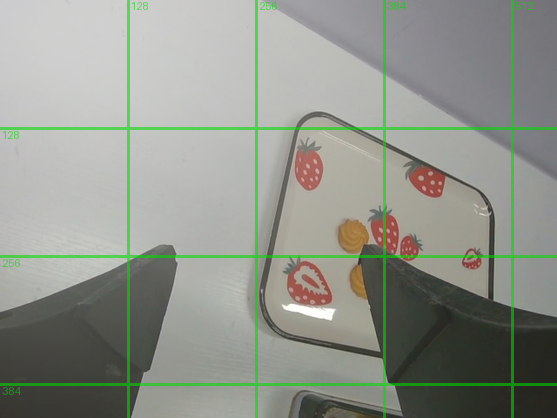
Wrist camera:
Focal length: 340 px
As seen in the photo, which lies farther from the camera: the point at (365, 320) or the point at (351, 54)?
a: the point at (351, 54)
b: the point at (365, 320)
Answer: a
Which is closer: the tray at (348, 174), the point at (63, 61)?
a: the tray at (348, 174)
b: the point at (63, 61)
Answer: b
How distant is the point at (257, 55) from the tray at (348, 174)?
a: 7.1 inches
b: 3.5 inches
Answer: a
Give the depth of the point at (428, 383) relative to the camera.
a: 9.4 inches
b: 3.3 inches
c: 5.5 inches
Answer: b
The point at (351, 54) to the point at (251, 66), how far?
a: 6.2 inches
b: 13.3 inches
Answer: a
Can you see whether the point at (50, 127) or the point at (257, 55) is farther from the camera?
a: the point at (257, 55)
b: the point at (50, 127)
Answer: a
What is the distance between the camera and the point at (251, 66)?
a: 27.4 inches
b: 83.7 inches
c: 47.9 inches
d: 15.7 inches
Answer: d
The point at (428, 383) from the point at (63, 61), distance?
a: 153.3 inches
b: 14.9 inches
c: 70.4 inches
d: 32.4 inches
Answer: b
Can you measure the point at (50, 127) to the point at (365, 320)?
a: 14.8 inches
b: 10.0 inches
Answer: a
